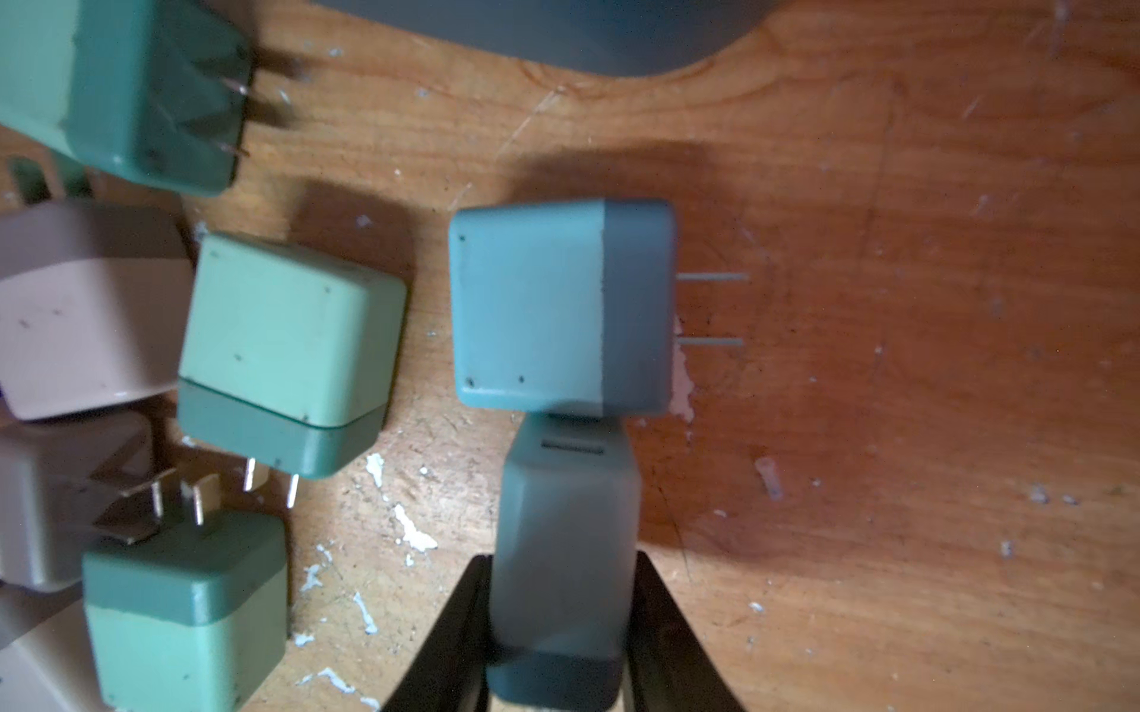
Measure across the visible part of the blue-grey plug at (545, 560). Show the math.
True span ≈ 2.5 cm
Endpoints: (494, 555), (634, 570)
Apparent span = √((634 - 494)² + (570 - 555)²) = 141 px
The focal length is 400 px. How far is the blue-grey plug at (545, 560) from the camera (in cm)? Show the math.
Depth = focal length · true span / apparent span = 400 · 2.5 / 141 = 7.1 cm
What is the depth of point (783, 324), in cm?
10.0
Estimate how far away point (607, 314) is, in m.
0.078
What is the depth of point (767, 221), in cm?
9.7
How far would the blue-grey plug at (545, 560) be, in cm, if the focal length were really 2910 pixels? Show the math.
Depth = focal length · true span / apparent span = 2910 · 2.5 / 141 = 51.6 cm
